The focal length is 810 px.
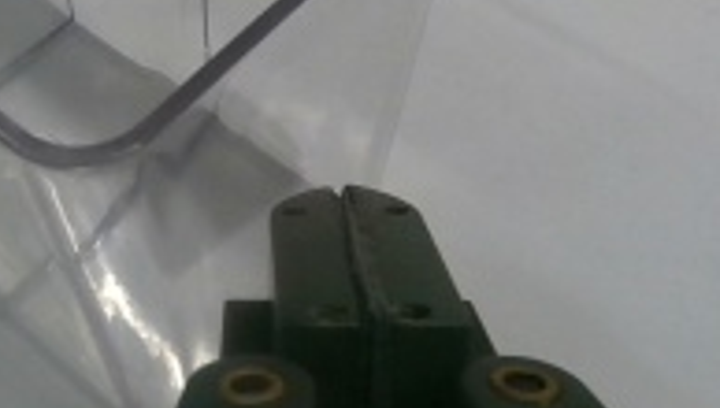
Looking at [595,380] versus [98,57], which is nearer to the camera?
[595,380]

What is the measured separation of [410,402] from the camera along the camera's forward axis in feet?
0.255

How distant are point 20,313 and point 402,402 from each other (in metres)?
0.090

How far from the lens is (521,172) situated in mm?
172

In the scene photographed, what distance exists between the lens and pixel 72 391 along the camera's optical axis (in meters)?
0.133

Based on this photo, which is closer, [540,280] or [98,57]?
[540,280]

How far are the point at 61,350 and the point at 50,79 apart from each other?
70mm

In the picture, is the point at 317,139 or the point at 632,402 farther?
the point at 317,139

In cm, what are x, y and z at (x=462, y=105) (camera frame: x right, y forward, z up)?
(2.2, 17.9, 2.1)

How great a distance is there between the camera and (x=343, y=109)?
0.175 metres

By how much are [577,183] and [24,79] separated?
121mm

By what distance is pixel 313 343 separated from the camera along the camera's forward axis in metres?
0.077

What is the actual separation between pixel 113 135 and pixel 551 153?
0.093 m

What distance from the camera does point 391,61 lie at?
0.183m

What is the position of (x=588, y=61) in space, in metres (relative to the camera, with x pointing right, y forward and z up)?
(0.051, 0.190, 0.032)

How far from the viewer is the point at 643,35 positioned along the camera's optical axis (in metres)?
0.197

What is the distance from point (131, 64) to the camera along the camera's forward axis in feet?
0.591

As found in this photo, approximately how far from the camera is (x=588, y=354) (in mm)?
152

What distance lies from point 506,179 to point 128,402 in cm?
8.8

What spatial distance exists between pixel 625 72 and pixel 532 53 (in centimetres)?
2.1

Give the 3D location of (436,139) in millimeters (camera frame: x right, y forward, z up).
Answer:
(16, 174, 14)
